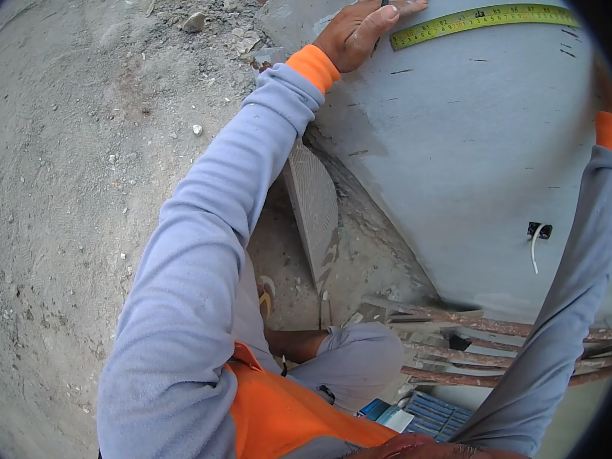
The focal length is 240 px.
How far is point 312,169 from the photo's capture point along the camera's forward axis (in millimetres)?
440

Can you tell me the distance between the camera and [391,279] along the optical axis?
1.264 metres

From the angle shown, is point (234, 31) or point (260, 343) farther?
point (260, 343)

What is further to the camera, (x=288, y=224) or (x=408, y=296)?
(x=408, y=296)

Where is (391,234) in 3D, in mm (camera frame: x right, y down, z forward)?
(326, 19, 857)

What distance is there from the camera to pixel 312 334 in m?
0.546

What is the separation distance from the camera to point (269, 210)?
0.724 meters

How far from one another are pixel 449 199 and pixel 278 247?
53.3 cm

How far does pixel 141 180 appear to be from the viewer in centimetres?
21.9

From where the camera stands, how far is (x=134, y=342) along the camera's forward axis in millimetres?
116

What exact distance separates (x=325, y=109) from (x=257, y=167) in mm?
253

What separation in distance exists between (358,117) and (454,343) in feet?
6.410

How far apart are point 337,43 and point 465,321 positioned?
3.184ft

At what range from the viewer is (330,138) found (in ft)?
1.578

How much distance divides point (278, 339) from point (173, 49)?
26.36 inches

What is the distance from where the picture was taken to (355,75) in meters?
0.297

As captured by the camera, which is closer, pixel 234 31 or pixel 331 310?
pixel 234 31

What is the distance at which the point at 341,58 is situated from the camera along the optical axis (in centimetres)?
19.7

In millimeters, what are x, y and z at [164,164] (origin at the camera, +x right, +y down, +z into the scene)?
(-167, -79, 236)

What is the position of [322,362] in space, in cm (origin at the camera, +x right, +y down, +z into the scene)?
(4.2, 29.9, 47.1)

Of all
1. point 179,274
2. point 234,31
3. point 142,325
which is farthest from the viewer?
point 234,31

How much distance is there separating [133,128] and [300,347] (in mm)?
567

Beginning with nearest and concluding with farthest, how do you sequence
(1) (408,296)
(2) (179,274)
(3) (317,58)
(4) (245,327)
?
(2) (179,274) < (3) (317,58) < (4) (245,327) < (1) (408,296)
